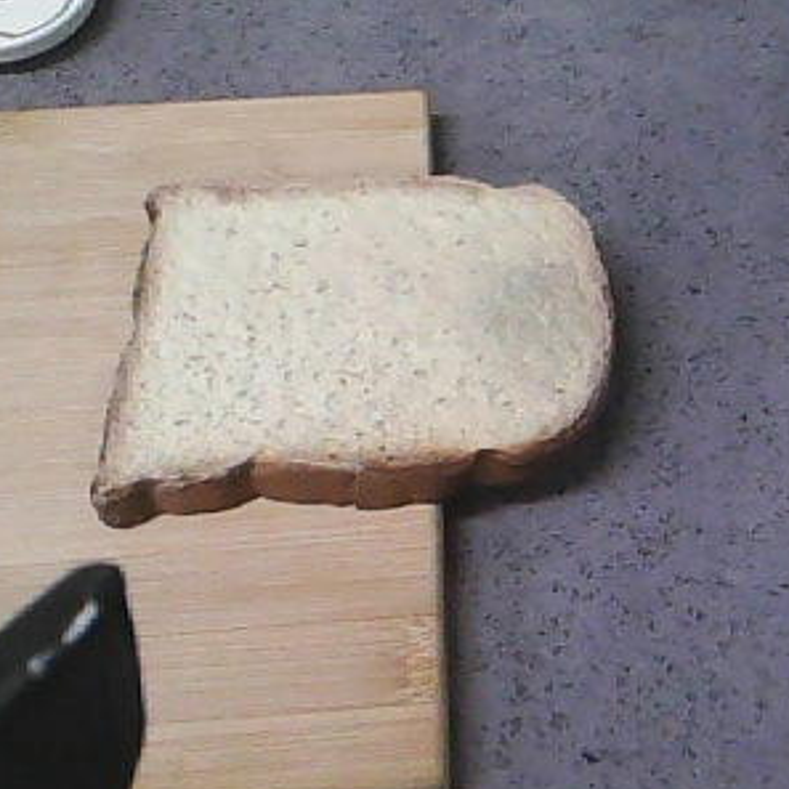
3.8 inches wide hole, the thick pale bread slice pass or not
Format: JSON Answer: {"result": false}
